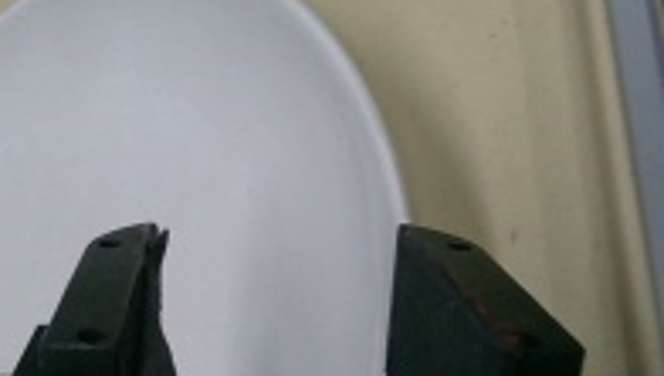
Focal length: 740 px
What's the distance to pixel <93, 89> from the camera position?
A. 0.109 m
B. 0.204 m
B

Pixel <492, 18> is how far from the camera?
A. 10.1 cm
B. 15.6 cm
B

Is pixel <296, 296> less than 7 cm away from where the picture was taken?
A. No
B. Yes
A

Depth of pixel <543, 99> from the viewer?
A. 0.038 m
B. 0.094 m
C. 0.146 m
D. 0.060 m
C

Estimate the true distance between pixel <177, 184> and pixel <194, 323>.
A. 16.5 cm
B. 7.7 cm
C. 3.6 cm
C

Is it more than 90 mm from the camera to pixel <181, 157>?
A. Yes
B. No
A

